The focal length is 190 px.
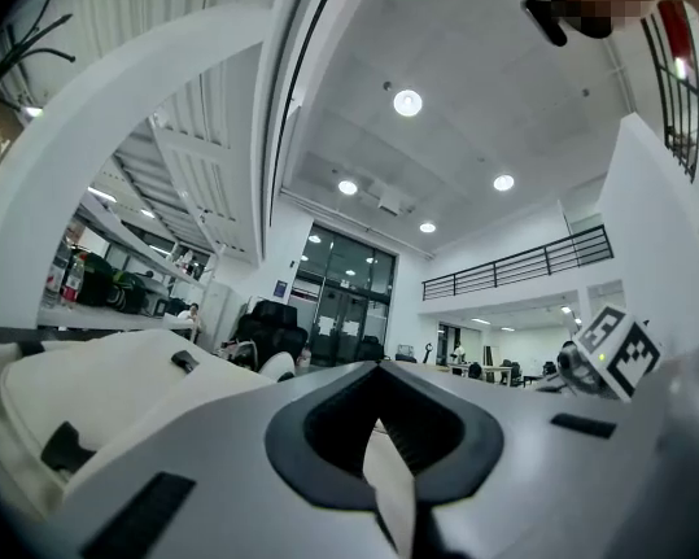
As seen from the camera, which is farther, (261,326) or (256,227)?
(256,227)

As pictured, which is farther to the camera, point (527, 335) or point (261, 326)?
point (527, 335)

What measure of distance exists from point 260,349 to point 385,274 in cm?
628.4

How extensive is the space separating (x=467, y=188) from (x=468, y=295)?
3259mm

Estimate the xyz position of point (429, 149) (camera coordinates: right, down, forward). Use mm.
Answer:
(2046, -3423, 4238)

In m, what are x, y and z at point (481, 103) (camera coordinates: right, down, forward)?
(2.763, -3.845, 2.693)

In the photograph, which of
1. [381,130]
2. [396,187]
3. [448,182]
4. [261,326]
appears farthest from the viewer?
[396,187]

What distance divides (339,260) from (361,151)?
3512 mm

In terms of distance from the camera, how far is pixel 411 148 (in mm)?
4386

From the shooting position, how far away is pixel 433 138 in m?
3.907

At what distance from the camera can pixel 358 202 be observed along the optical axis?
21.800 ft

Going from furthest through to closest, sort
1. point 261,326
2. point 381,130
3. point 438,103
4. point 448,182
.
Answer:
point 448,182 > point 381,130 > point 438,103 > point 261,326

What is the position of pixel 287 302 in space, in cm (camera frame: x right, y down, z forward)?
(-175.9, 66.3, 548.1)

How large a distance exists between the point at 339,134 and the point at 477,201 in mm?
4657

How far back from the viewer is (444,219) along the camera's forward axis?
6276 mm

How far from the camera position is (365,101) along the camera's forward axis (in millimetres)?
3538

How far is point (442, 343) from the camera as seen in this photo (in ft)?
21.310

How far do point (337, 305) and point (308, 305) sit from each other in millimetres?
953

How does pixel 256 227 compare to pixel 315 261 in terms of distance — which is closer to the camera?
pixel 256 227

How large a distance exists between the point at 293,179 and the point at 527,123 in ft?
22.406

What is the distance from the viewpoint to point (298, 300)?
591.6cm

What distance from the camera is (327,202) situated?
20.685 ft

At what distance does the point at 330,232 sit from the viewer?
674.5cm
